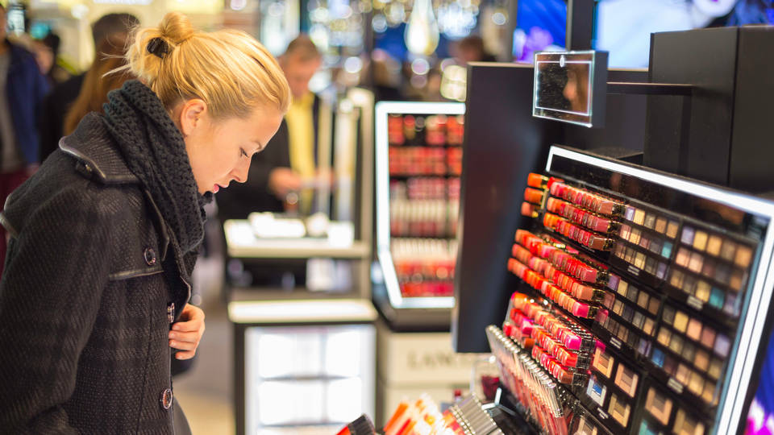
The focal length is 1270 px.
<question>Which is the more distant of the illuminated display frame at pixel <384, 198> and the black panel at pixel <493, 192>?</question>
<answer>the illuminated display frame</answer>
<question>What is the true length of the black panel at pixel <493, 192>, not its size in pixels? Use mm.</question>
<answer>about 495 millimeters</answer>
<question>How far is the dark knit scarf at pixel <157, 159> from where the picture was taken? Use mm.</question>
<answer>about 1793 millimeters</answer>
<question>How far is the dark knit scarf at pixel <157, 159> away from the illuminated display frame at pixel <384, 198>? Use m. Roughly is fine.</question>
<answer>about 2.27 meters</answer>
